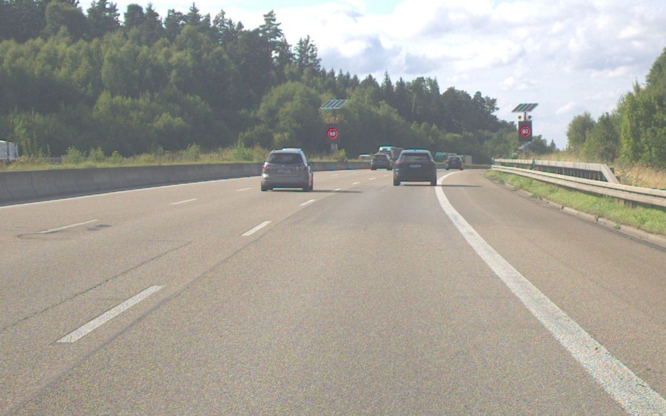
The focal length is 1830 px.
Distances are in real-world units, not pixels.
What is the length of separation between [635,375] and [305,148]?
54.0 metres

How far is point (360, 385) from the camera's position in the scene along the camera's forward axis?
11.7 meters

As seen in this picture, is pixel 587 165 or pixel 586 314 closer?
pixel 586 314

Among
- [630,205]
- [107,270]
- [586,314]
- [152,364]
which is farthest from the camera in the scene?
[630,205]

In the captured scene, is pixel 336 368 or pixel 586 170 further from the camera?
pixel 586 170

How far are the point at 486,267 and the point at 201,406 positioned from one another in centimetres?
1286

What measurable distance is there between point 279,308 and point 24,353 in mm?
4116

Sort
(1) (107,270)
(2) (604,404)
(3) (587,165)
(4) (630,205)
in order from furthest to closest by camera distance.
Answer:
(3) (587,165) → (4) (630,205) → (1) (107,270) → (2) (604,404)

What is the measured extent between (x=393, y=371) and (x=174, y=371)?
58.4 inches

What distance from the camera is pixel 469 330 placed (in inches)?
599

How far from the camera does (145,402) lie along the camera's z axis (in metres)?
10.8

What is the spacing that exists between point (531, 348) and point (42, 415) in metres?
4.76

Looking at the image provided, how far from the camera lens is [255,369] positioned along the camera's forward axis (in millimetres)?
12347

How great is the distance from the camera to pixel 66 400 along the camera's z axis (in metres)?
10.8

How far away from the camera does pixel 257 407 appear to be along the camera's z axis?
10.7 meters

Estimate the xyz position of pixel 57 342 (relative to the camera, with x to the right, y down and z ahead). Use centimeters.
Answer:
(-209, 102, 1397)

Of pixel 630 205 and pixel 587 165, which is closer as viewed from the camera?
pixel 630 205

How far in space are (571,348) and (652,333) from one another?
1.42 metres

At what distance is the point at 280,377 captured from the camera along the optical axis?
11976 mm

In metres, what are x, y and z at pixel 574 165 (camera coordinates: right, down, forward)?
(8.65, -1.50, 65.28)

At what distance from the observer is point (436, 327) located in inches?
602

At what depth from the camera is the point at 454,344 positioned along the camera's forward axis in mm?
14021

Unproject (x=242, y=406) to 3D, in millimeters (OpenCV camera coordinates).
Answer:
(-524, 1152, 10708)
